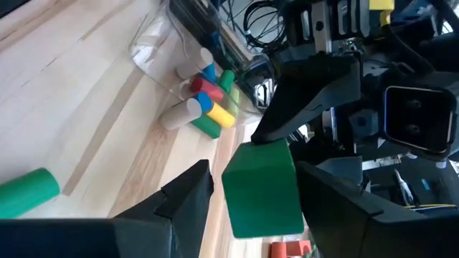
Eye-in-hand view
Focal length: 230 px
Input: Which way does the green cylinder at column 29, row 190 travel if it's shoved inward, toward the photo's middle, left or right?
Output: right
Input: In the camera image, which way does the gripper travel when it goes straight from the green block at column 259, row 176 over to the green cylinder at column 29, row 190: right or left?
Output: left
